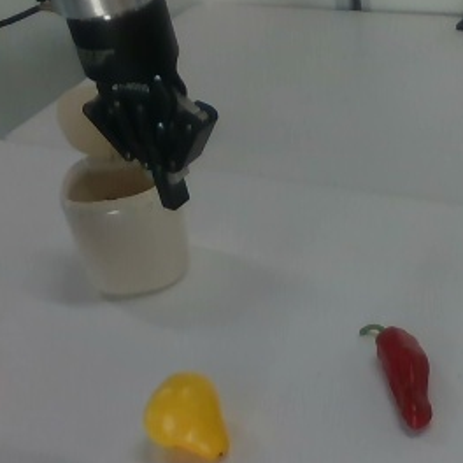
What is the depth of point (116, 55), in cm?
77.9
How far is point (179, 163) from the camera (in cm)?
83.9
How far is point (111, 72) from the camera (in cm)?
78.7
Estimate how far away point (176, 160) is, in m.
0.839
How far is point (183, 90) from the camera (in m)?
0.815
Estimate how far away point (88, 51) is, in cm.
78.4
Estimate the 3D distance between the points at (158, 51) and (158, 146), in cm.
8.1
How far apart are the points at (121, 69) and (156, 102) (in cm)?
4.2
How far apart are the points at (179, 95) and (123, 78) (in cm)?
4.6
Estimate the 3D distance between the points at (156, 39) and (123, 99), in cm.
6.7
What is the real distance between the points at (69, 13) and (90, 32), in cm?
2.0
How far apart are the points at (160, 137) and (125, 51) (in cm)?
8.7
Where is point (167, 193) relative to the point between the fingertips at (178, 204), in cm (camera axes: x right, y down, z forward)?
-0.6, -0.8, -1.9
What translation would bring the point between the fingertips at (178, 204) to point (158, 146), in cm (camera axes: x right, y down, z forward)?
-0.8, -4.4, -5.2
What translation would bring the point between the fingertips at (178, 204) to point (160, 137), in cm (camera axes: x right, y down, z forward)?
-0.7, -5.1, -4.7
